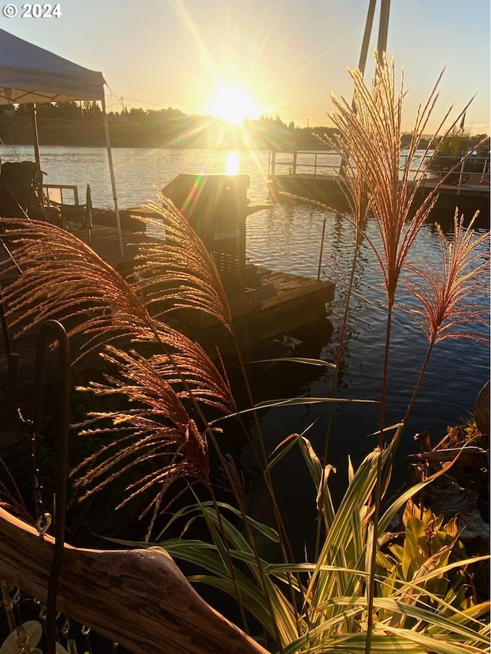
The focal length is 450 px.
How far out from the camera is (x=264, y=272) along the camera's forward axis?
1094 cm

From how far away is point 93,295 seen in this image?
3.75 feet

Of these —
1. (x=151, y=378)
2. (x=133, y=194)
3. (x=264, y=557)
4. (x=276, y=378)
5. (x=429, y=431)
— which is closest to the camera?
(x=151, y=378)

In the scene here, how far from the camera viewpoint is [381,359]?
9.27m

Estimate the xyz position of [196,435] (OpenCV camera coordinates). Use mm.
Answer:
(-120, 267, 1107)

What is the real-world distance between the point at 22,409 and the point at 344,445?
4313 millimetres

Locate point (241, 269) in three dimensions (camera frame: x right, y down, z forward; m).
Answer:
(-0.08, -1.09, 8.48)

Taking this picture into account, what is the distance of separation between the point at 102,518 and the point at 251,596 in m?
3.08

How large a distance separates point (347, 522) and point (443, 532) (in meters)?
0.85

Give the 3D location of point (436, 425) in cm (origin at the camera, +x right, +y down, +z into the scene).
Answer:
(303, 157, 711)

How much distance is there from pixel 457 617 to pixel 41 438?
3764mm

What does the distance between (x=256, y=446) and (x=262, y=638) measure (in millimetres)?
4730

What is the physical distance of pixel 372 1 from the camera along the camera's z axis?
27.7 meters

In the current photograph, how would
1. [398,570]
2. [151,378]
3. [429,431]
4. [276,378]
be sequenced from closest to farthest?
[151,378]
[398,570]
[429,431]
[276,378]

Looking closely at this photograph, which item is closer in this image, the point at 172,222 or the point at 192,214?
the point at 172,222

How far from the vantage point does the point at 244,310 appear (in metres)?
8.23

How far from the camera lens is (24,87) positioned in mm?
6266

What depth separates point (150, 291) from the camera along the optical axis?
7.65 meters

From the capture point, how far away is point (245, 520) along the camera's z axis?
1.34 metres

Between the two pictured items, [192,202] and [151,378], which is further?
[192,202]

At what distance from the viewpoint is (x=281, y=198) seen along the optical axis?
3034cm

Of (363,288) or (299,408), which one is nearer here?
(299,408)

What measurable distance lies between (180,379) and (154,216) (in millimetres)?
15349
